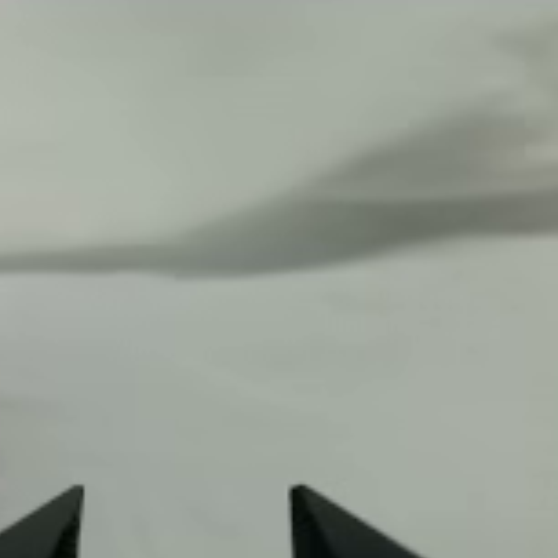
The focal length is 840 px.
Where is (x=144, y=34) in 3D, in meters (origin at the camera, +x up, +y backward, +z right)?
(0.086, -0.298, -0.048)

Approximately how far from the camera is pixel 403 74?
25.2cm

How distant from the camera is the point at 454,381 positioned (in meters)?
0.255

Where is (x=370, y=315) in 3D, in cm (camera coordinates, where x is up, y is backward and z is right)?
(-1.2, -26.6, 2.8)

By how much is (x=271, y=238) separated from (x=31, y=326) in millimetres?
127

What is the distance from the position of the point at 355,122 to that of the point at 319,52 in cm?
2.4

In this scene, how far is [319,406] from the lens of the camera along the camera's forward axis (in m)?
0.280

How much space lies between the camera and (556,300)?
23.7 centimetres

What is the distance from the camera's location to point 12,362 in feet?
1.169

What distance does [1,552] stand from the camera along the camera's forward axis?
144 mm

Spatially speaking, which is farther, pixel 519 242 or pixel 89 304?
pixel 89 304

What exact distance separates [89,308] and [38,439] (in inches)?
2.72

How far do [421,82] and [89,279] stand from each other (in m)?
0.150

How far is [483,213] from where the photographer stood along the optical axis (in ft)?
0.802

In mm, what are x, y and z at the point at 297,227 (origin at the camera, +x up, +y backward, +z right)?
(16, -277, 6)

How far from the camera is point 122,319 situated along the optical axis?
32.3 cm

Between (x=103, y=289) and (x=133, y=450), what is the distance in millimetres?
66

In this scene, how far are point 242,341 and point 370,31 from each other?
108 millimetres

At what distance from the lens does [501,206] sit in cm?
24.2
